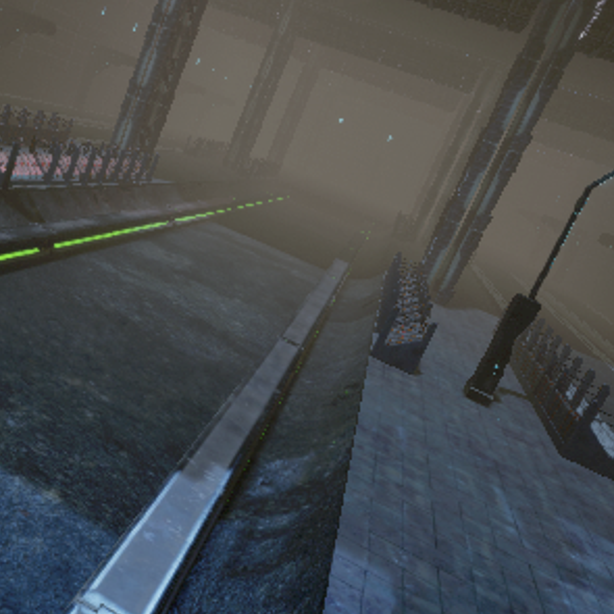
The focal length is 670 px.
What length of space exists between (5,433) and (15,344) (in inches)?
112

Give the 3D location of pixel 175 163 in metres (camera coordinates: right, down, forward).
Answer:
(-7.70, -8.36, 37.33)

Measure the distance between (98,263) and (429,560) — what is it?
12027 millimetres

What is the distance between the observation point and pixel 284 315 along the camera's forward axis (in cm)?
2037

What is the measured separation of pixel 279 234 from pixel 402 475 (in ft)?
83.9

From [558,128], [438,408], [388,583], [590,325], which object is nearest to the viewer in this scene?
[388,583]

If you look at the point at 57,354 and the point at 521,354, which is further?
the point at 521,354

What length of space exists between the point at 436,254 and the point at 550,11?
8979mm

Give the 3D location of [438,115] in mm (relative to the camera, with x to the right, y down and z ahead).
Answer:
(13775, -21613, 77644)

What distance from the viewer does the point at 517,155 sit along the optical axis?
81.9 ft

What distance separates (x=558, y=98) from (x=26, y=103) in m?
32.0

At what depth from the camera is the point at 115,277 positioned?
16822mm

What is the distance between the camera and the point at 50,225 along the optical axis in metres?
16.1

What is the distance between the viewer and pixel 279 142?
198 ft

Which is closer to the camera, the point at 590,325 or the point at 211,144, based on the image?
the point at 590,325

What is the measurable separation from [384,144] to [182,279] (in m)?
66.7

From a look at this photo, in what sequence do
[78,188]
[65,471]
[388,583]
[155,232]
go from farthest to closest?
1. [155,232]
2. [78,188]
3. [65,471]
4. [388,583]

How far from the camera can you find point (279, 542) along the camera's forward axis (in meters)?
8.66

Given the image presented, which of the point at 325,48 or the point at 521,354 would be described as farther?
the point at 325,48

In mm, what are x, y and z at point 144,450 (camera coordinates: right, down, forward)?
(-2480, 2135, 9861)

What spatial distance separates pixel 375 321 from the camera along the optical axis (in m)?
19.3

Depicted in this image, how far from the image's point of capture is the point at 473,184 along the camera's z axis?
2538 centimetres

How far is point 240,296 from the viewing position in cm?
2028
